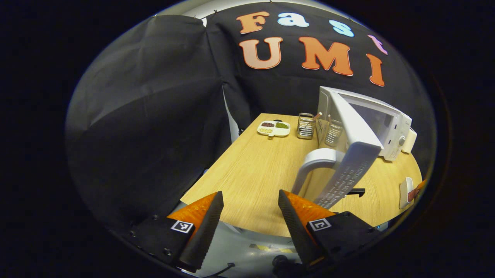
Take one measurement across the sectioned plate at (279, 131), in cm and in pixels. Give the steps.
Physical span ≈ 18.2 cm
Edges: (257, 128), (290, 128)
Apparent span = 290 - 257 = 33 px
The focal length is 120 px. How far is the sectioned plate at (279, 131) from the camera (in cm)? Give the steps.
Distance from the camera = focal length * physical span / apparent span = 120 * 18.2 / 33 = 66.2 cm
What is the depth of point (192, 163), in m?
0.901
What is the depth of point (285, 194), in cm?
13.0
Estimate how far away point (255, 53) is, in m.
0.731
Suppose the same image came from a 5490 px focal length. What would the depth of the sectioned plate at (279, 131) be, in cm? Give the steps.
Distance from the camera = focal length * physical span / apparent span = 5490 * 18.2 / 33 = 3027.8 cm
